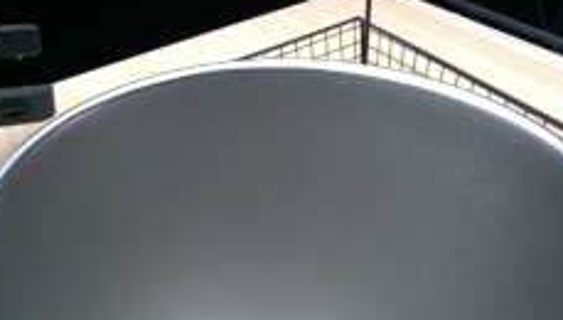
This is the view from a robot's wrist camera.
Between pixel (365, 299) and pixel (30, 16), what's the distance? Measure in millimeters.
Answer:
I'd say 1018 mm.
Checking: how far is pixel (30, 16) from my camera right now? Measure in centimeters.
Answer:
95.0 cm from the camera.
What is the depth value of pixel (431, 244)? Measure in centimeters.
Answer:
Looks like 9.8 cm.
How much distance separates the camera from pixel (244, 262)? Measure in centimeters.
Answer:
About 11.1 cm.
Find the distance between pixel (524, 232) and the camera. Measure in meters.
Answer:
It's 0.086 m away.
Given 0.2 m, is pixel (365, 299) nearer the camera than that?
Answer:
yep
